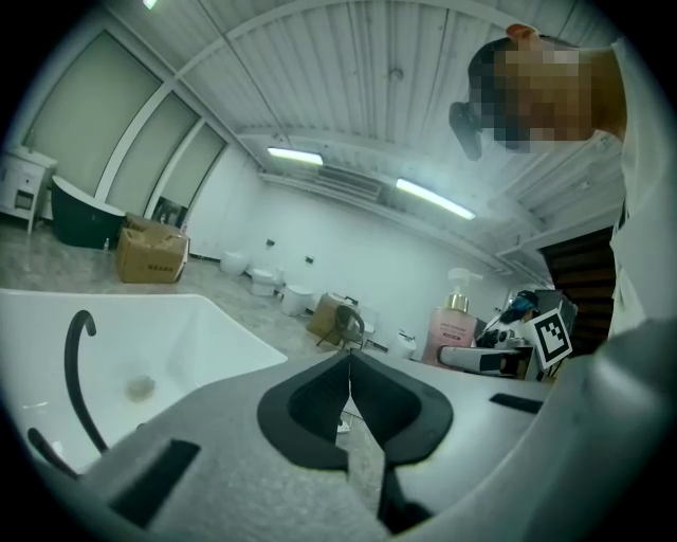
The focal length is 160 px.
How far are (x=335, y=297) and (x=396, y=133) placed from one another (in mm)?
2695

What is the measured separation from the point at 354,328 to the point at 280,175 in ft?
13.482

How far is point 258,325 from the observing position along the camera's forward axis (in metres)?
1.981

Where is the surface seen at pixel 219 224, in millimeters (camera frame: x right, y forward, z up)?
(-3075, 3270, 1184)

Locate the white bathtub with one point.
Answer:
[190,328]

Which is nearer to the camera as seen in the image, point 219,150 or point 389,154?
point 389,154

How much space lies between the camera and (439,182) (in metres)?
2.060

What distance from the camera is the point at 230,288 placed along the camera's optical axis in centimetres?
259.0

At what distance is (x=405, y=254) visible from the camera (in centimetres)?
331.2

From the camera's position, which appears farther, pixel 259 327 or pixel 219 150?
pixel 219 150

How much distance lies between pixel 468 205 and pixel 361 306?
271.4cm

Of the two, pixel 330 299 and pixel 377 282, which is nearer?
pixel 330 299

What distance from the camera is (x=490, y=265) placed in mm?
2846

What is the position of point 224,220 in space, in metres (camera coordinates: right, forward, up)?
(-2.995, 3.359, 1.310)

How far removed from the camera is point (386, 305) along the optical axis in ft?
10.789

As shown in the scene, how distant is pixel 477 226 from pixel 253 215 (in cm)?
530.9

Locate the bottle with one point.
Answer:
(447, 330)

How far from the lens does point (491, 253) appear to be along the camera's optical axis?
2856mm

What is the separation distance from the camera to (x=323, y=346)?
2.287 m
